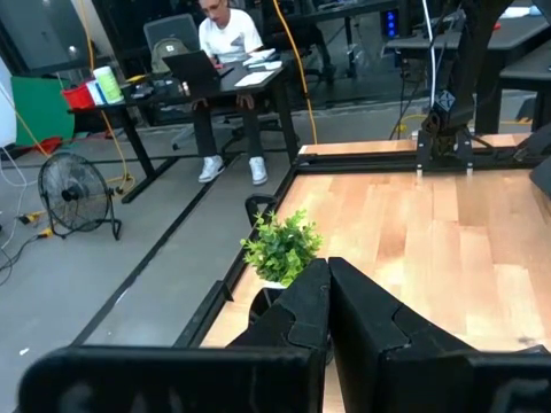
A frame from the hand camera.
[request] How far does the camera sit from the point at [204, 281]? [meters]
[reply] 1.740
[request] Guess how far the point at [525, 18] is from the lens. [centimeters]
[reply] 117.6
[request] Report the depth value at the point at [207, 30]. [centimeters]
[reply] 240.2
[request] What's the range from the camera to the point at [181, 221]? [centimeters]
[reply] 222.5
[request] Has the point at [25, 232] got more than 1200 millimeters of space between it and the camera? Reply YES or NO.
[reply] YES
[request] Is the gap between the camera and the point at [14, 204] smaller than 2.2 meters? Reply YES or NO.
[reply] NO
